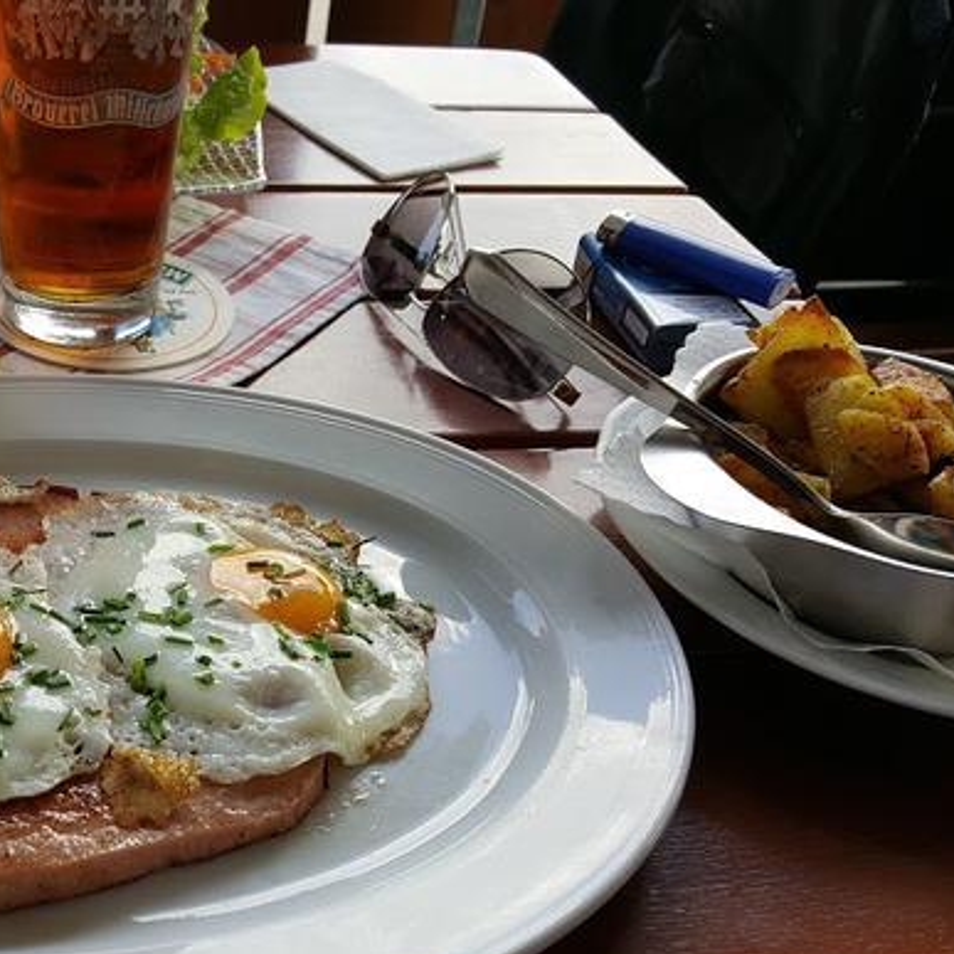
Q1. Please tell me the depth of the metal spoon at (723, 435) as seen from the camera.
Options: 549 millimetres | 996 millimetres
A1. 549 millimetres

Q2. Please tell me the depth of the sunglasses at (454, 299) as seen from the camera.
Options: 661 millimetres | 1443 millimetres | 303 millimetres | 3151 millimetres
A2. 661 millimetres

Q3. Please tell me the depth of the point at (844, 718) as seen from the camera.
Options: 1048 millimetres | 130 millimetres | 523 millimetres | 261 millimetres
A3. 523 millimetres

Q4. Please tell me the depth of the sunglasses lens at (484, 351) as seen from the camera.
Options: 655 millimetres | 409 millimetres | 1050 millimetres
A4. 655 millimetres

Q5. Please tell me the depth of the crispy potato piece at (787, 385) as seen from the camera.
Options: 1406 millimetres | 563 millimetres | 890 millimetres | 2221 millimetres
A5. 563 millimetres

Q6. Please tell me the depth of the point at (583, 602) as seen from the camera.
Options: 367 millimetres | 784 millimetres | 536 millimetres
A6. 536 millimetres

